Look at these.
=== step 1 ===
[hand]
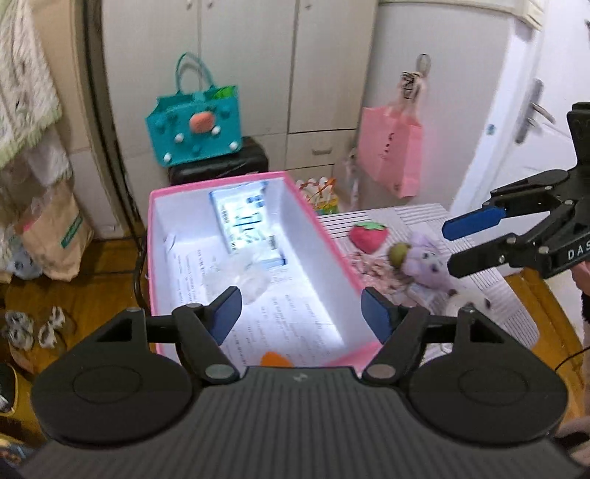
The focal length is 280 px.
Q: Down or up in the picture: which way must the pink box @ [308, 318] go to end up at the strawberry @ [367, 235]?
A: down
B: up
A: B
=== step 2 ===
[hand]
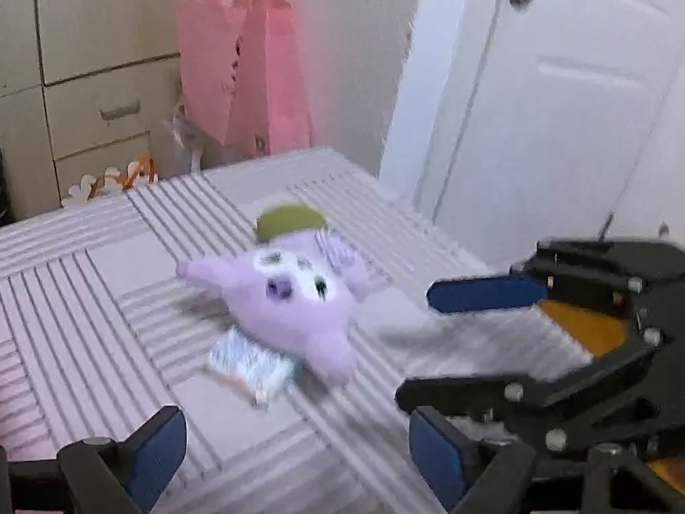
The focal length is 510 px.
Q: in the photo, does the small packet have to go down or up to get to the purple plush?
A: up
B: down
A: A
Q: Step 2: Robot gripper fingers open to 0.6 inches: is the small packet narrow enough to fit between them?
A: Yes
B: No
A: B
